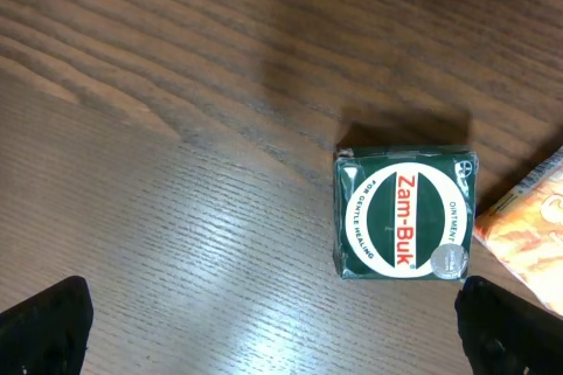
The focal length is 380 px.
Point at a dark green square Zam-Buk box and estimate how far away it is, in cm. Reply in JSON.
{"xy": [403, 186], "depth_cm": 17.2}
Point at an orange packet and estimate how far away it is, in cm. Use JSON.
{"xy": [560, 229], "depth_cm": 16.6}
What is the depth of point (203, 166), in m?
0.21
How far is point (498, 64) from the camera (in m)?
0.18
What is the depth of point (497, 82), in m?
0.18
